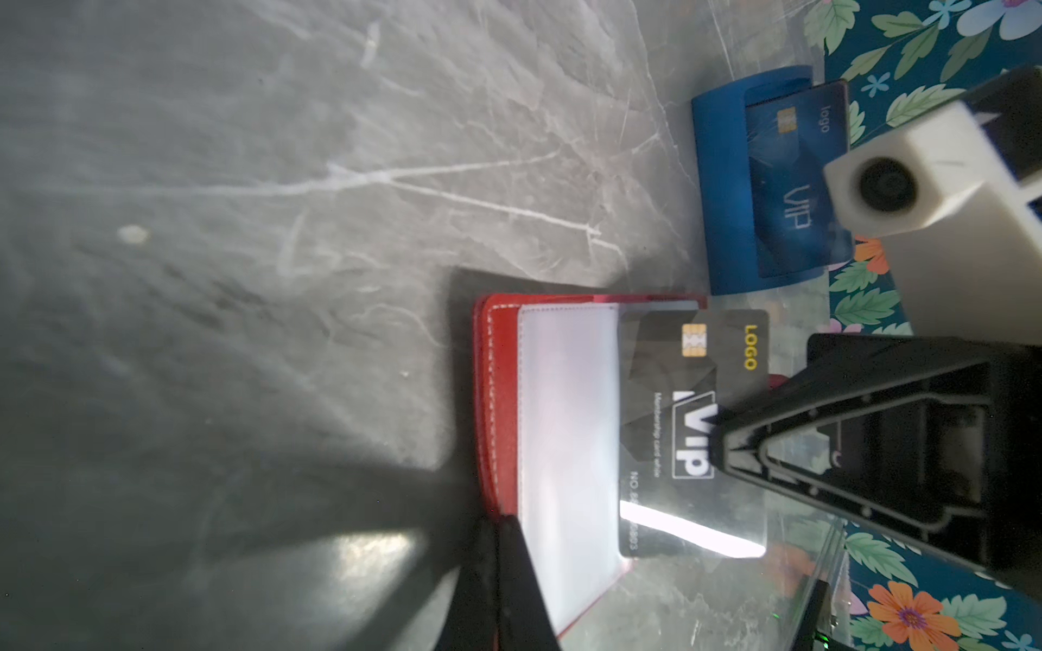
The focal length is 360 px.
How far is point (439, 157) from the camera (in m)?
0.095
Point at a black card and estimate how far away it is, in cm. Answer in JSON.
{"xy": [692, 358], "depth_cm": 12.8}
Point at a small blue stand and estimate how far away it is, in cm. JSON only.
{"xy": [718, 107], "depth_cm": 20.1}
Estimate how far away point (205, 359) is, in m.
0.064
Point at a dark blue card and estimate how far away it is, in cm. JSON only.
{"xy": [798, 125], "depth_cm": 19.4}
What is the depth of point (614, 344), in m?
0.131
